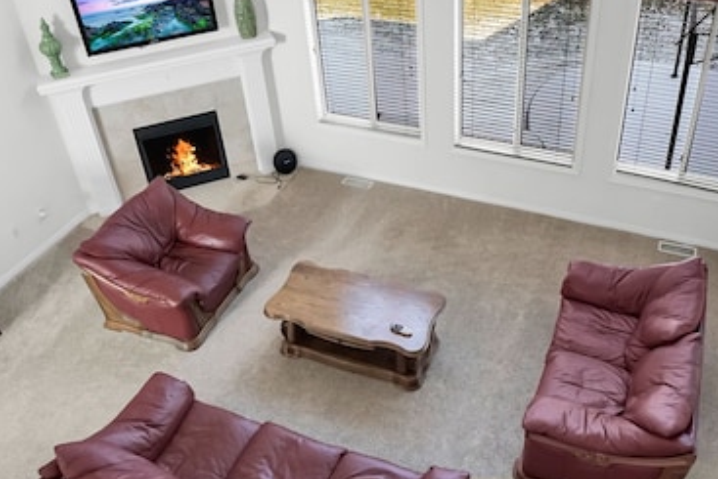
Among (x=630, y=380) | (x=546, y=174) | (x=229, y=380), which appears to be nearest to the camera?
(x=630, y=380)

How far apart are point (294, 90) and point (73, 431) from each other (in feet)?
12.1

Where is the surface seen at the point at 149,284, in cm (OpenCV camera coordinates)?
(-154, 33, 526)

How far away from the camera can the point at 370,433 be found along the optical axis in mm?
4948

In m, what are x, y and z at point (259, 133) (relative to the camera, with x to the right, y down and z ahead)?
(-1.00, -1.06, 7.16)

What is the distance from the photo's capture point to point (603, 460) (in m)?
4.05

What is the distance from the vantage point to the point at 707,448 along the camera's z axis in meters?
4.81

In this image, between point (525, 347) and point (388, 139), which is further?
point (388, 139)

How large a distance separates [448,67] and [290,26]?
1494 millimetres

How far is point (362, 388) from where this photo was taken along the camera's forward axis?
5.22 m

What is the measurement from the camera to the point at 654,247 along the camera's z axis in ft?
20.6

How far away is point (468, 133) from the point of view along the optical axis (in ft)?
22.0

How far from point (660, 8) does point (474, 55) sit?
1.42 meters

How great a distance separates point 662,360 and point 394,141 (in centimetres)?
335

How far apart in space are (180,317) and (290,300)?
0.84 meters

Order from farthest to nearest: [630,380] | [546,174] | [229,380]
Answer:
[546,174], [229,380], [630,380]

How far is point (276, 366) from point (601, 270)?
233 centimetres

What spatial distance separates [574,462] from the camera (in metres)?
4.24

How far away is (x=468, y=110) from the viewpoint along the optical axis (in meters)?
6.55

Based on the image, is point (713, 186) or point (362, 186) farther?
point (362, 186)

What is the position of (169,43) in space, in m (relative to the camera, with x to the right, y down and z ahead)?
(-1.72, -1.77, 6.37)

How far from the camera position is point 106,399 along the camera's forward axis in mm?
5262
